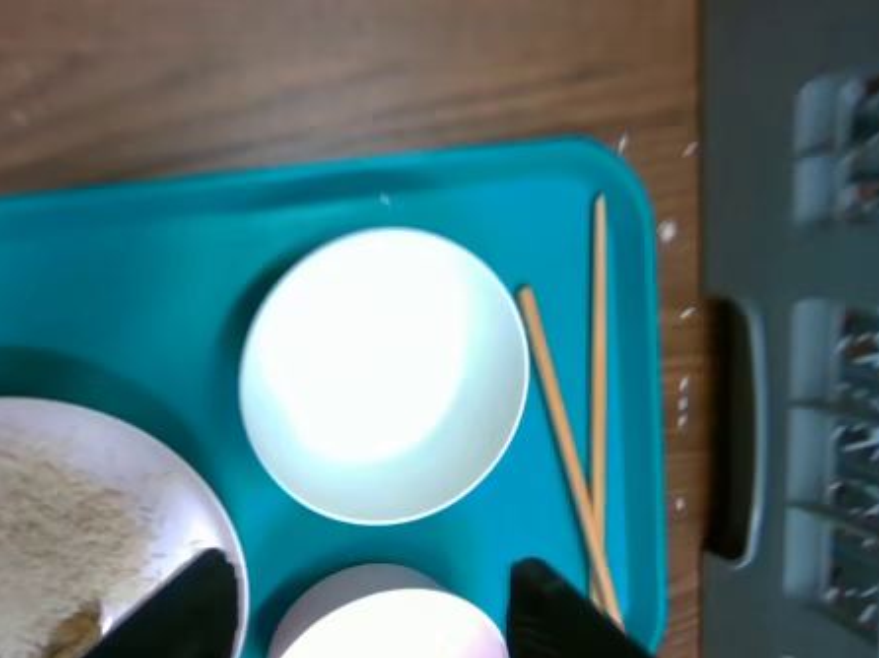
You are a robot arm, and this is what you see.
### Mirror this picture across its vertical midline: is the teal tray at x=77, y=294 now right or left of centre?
Right.

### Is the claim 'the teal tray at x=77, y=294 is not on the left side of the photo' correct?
No.

